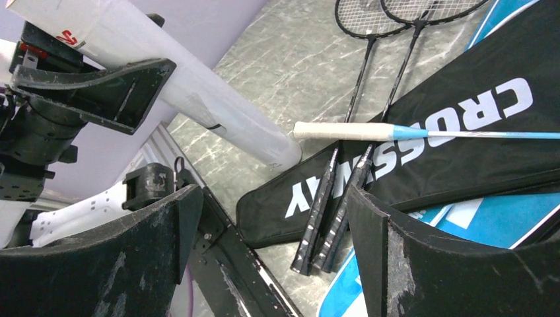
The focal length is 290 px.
The forward distance from the fingertips along the approach axis to the black cover seen at (492,92) is 0.222 m.
Seen from the wrist camera, the white tube seen at (102,26) is offset from the fingertips by 0.152 m to the left.
The distance between the lens and the white tube seen at (102,26) is 0.243 m.
In the left-right direction, the black cover seen at (492,92) is displaced from the claw by 0.276 m to the right.
